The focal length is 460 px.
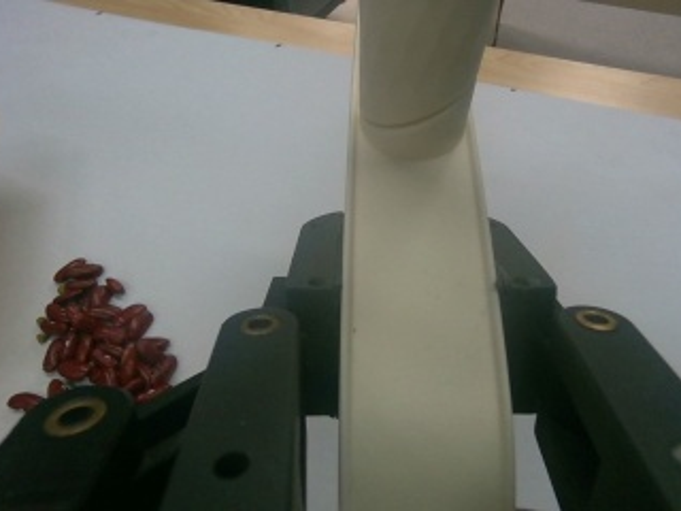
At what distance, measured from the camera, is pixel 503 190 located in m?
0.27

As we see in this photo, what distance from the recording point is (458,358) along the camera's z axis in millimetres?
71

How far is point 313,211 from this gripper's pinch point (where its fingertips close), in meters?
0.16

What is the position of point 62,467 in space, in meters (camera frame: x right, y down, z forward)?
(-0.030, 0.023, 0.051)

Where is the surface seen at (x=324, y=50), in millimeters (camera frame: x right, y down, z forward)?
(-14, -187, 423)

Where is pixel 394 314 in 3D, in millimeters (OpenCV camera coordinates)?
(9, 10, 75)

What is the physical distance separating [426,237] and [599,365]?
3.4cm

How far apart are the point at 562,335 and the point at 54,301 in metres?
0.24

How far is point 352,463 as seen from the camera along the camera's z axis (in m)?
0.07

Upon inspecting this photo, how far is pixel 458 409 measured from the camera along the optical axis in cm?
6.7

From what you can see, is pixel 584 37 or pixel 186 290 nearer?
pixel 186 290

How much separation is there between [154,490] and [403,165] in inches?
2.67

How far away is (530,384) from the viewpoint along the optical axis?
0.08 m

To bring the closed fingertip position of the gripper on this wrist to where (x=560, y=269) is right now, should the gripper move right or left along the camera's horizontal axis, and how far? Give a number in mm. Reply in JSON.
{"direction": "right", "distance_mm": 99}

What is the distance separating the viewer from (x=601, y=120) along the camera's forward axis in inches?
12.35

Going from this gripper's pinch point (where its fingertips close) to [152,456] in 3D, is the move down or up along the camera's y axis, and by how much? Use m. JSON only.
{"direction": "down", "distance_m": 0.021}

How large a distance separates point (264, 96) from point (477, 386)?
0.32 meters

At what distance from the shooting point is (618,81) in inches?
14.73

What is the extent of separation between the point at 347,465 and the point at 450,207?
4.8 cm

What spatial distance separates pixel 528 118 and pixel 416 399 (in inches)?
11.91

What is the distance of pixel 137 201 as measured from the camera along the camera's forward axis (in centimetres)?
28.4

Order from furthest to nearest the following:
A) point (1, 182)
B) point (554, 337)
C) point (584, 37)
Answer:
point (584, 37) > point (1, 182) > point (554, 337)

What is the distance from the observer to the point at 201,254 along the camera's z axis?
25.4cm

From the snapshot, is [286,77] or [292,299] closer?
[292,299]

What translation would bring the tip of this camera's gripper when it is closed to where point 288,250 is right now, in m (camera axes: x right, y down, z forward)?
(-0.043, -0.009, 0.141)

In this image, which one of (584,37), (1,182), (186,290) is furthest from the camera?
(584,37)
